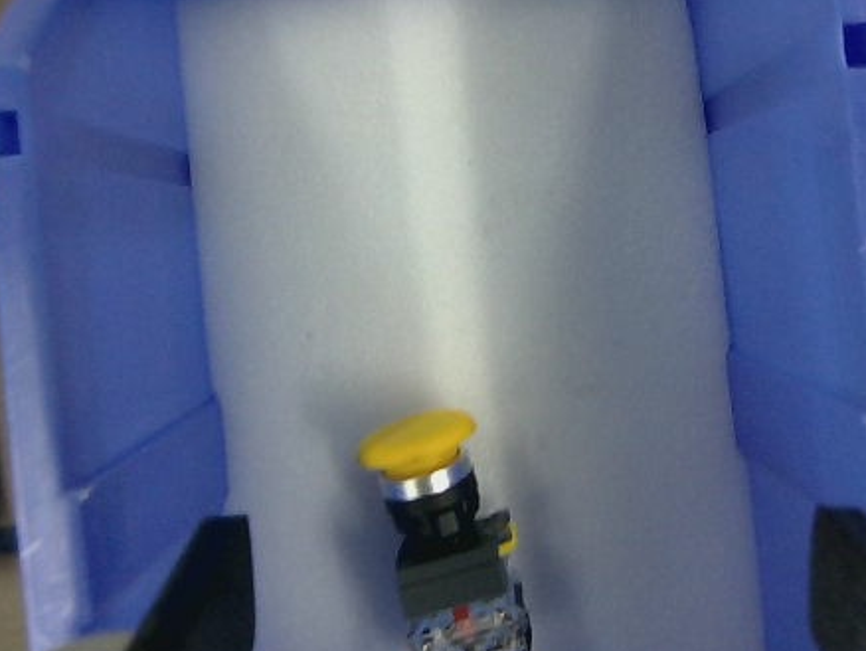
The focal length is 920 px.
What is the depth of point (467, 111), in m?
0.312
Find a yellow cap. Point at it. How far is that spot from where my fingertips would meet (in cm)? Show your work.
Where the fingertips would meet: at (526, 533), depth ~ 16.0 cm
Yellow cap: at (412, 448), depth ~ 27.7 cm
Forward = object depth - fingertip depth = 27.7 - 16.0 = 11.7 cm
Right of the fingertips ~ -2.6 cm
Down from the fingertips ~ 1.7 cm
Total distance = sqrt(forward**2 + right**2 + down**2) = sqrt(11.7**2 + (-2.6)**2 + 1.7**2) = 12.1 cm
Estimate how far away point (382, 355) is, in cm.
30.9
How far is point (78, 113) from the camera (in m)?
0.231
